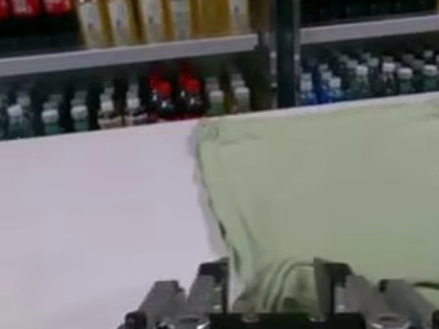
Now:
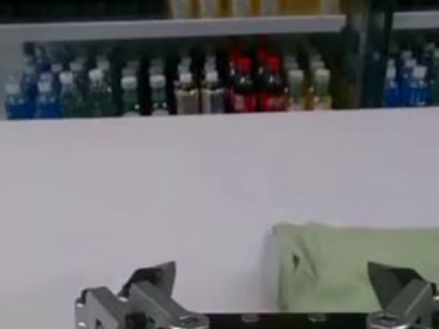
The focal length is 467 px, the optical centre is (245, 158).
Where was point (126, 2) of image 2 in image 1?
[39, 36]
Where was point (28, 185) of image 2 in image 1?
out of view
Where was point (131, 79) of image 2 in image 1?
[53, 112]
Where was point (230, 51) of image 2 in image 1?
[151, 77]
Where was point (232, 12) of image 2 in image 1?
[146, 38]
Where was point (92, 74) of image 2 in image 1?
[11, 110]
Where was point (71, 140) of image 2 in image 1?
out of view
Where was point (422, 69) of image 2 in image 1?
[337, 80]
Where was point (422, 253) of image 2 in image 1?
[263, 236]
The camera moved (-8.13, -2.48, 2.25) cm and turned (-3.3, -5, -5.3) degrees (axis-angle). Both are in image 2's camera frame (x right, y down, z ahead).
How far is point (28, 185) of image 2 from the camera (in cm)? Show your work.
Match in image 1: out of view, so can't triangulate
Estimated depth ~ 37.8 cm
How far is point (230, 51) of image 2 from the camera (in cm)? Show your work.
Match in image 1: (151, 77)
Lens distortion: small
Without the rotation = (151, 77) rotated by (3.3, 5, 5.3) degrees = (201, 44)
Shift in x = 201 - 230 = -29 px
Pixels from centre = 201 - 245 = -44 px
Depth = (focal length * move right - pixels from centre * move ahead) / shift = (467 * (-8.13) - (-44) * 2.25) / (-29) = (-3796.71 - (-99)) / (-29) = -3697.71 / (-29) = 127.5 cm
